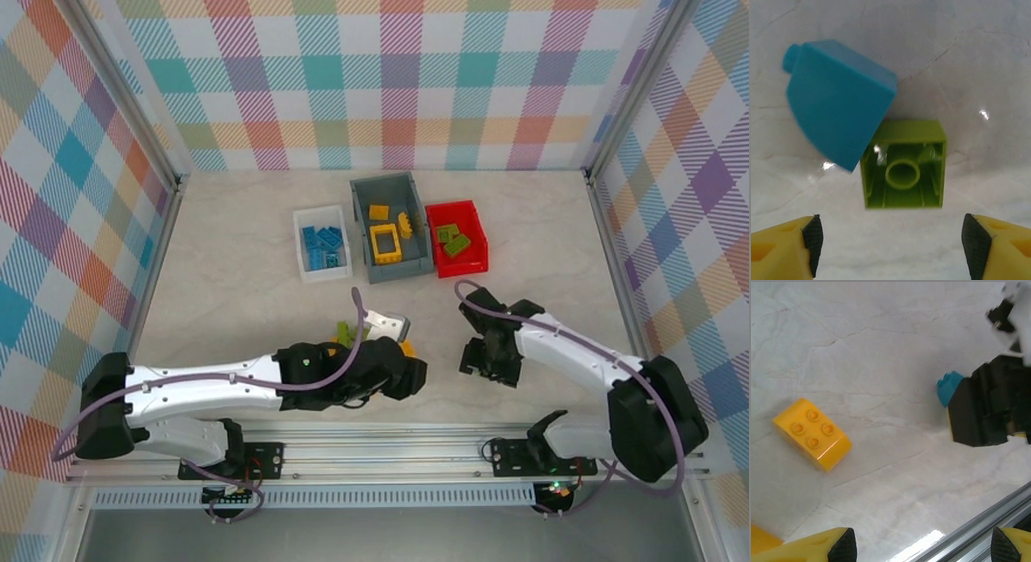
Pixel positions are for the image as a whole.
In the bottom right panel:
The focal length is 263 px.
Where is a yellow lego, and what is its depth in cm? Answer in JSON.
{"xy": [812, 432], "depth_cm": 21.0}
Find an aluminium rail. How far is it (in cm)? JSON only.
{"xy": [1012, 509], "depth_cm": 32.0}
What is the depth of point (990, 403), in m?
0.20
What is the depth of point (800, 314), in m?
0.27
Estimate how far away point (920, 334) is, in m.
0.33
